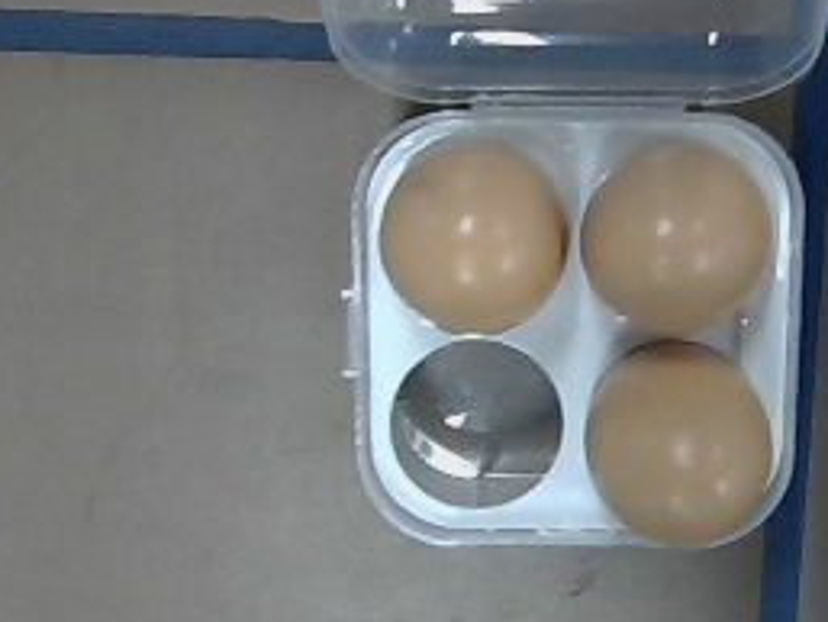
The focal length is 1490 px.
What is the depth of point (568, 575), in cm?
38.5
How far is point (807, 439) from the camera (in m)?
0.38
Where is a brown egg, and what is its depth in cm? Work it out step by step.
Location: (678, 427)
Edges: (679, 343), (679, 546)
Span in the image = 546 - 343 = 203 px
True span: about 4.4 cm
Distance = focal length * true span / span in the image = 1490 * 4.4 / 203 = 32.3 cm
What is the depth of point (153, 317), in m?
0.37
